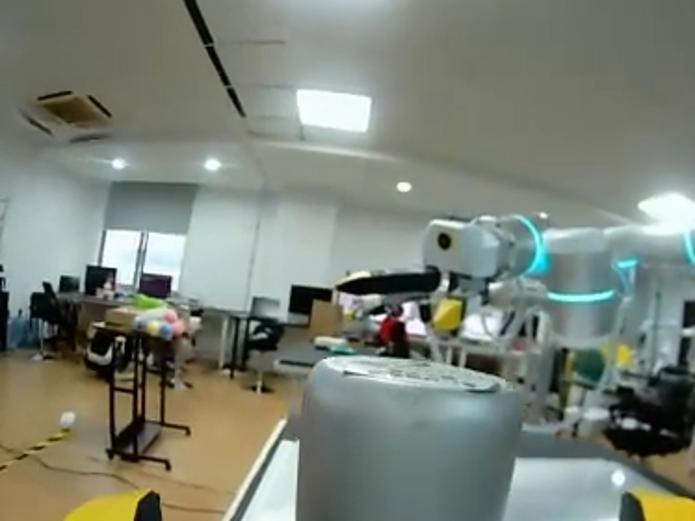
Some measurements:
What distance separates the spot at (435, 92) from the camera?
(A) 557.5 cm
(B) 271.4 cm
(B) 271.4 cm
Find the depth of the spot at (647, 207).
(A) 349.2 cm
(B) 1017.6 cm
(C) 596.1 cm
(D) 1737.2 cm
(A) 349.2 cm
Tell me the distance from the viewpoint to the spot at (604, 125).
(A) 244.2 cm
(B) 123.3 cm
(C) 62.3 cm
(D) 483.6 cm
(A) 244.2 cm
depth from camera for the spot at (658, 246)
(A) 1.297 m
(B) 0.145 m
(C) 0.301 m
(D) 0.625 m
(D) 0.625 m
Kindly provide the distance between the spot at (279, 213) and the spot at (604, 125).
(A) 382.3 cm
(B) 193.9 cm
(A) 382.3 cm
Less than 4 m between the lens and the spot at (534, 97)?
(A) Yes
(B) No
(A) Yes
